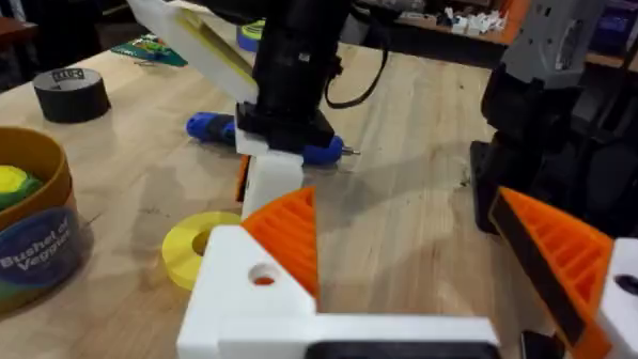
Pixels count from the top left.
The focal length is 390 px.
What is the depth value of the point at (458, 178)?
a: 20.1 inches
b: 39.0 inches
a
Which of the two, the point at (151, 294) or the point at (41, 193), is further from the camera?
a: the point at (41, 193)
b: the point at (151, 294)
b
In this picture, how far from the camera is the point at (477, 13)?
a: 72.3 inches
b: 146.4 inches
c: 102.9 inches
a
